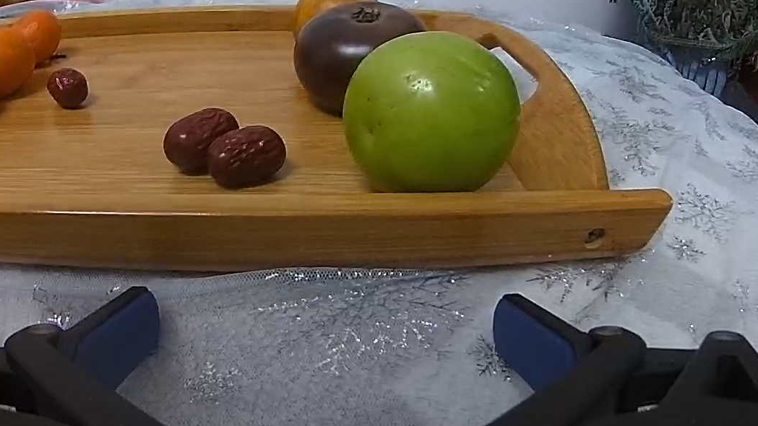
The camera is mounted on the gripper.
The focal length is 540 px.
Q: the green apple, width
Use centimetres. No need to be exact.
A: 6
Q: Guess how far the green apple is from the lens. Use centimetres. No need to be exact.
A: 16
